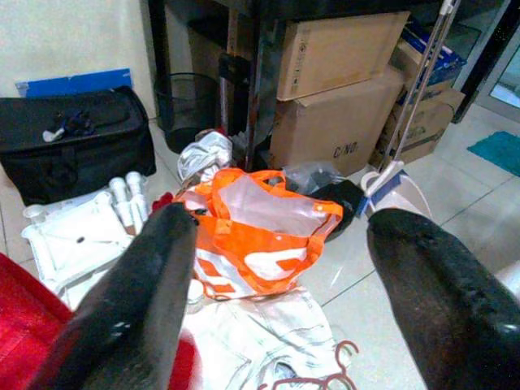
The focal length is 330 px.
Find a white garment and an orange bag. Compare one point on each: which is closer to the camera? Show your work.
White garment: at (253, 343), depth ≈ 78.8 cm
Orange bag: at (262, 231), depth ≈ 69.6 cm
Compare the depths: 69.6 < 78.8
Closer: orange bag
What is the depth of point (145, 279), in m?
0.064
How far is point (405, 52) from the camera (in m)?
1.117
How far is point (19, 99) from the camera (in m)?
1.166
